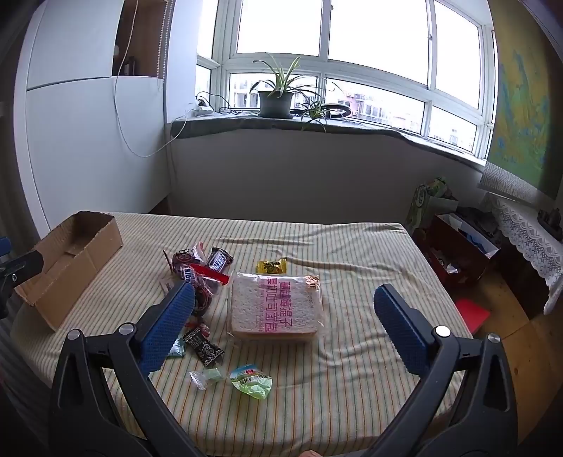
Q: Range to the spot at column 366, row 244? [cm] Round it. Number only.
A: 41
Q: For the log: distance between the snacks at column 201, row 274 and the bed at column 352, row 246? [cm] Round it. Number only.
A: 29
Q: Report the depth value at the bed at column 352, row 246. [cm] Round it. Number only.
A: 41
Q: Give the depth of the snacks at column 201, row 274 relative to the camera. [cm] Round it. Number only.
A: 26
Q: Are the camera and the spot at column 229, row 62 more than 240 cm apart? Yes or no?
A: no
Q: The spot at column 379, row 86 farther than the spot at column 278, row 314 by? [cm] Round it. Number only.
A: 101
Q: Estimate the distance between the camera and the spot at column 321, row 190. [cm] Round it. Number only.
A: 85
